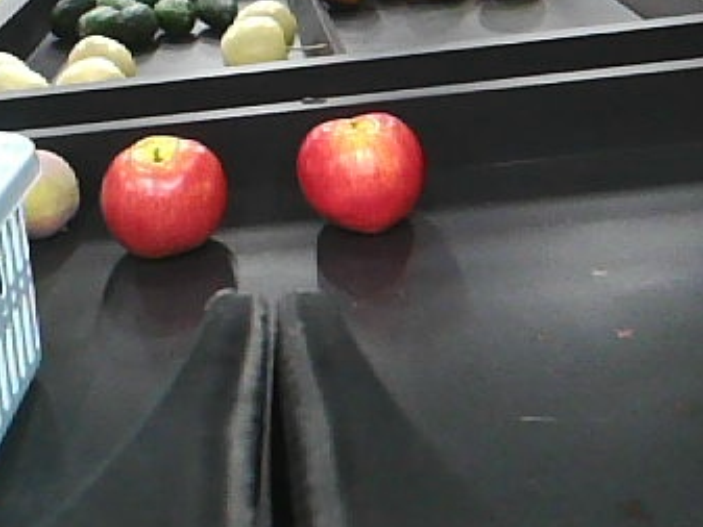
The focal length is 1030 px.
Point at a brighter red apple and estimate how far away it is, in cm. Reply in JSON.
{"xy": [359, 163], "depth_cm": 76.5}
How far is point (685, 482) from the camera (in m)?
0.501
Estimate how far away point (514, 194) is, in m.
0.834
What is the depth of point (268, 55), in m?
1.124
